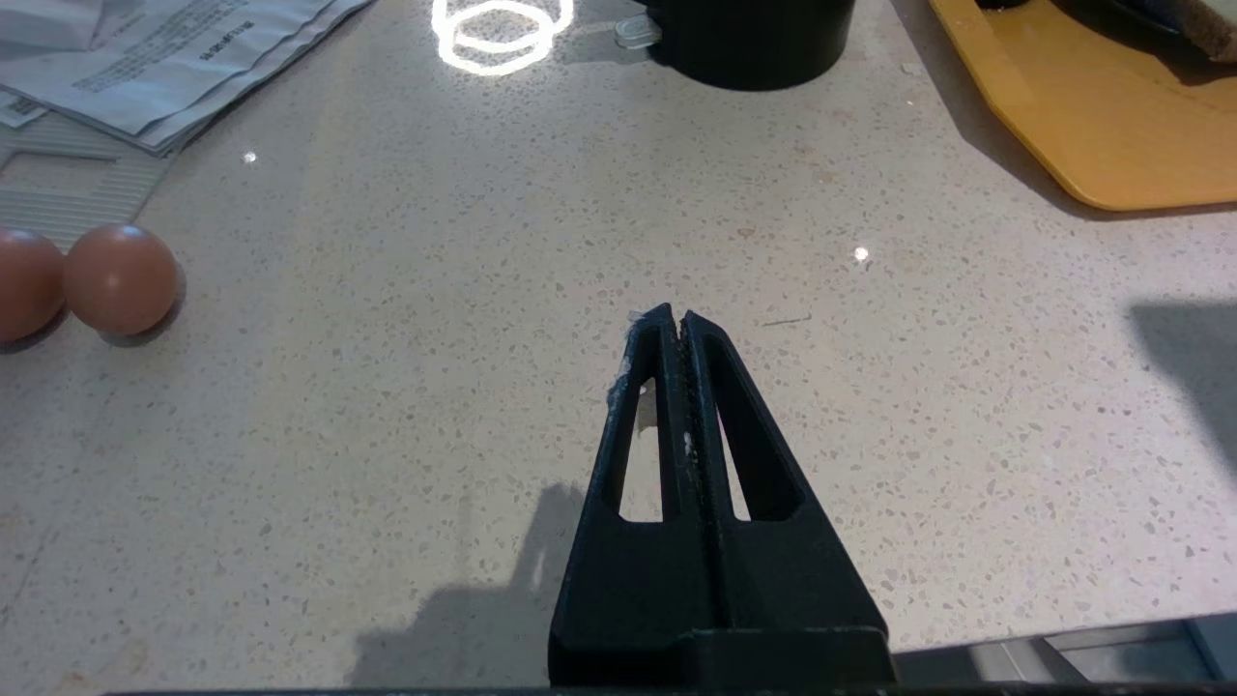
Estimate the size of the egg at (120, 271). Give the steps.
Real size ≈ 5.6 cm
Edge pixels: (120, 224), (120, 335)
Size in the image = 335 − 224 = 111 px
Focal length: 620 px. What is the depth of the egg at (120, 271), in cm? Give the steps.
Depth = focal length × real size ÷ size in the image = 620 × 5.6 ÷ 111 = 31.3 cm
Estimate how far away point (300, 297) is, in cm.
32.5
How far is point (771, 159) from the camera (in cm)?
36.9
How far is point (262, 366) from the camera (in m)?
0.305
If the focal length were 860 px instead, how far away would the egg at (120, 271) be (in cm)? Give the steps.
Depth = focal length × real size ÷ size in the image = 860 × 5.6 ÷ 111 = 43.4 cm
